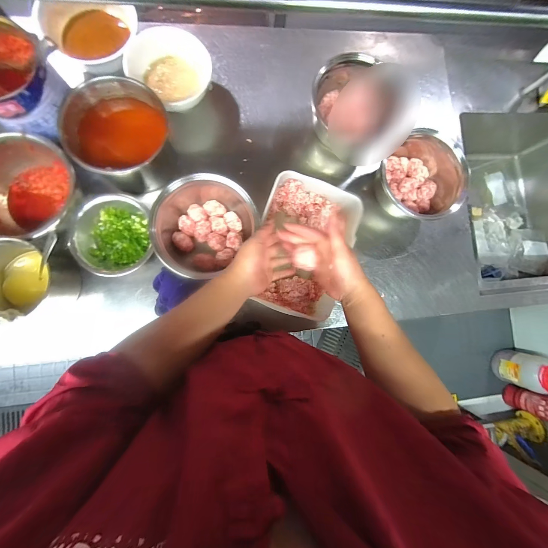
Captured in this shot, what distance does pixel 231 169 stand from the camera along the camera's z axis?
630mm

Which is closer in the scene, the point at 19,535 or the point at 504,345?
the point at 19,535

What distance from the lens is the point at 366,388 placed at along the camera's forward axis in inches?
12.62

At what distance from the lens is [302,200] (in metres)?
0.615

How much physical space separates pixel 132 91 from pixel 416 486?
691mm

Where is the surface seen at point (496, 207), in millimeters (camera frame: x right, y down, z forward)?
(899, -269, 1037)

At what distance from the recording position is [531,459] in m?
1.208

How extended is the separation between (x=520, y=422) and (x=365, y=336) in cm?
164.4

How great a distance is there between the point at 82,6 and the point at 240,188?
539 millimetres

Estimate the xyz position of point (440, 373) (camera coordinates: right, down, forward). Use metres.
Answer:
(0.974, 0.582, 1.505)

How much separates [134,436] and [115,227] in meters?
0.487

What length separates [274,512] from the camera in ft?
0.558

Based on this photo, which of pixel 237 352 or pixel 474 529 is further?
pixel 237 352

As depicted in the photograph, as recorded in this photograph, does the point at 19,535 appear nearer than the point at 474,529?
Yes

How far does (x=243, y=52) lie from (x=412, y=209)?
59.7cm

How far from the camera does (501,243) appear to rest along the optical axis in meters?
0.991

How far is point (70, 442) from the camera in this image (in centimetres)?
19.2

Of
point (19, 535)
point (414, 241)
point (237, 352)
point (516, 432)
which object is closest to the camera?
point (19, 535)

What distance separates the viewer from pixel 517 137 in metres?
1.048

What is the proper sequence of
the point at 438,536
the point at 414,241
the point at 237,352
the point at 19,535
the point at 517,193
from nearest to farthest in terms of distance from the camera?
the point at 19,535, the point at 438,536, the point at 237,352, the point at 414,241, the point at 517,193

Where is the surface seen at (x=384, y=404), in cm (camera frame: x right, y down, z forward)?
(12.7, 15.0, 29.5)

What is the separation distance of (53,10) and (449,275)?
3.583 ft

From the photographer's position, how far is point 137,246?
22.81 inches
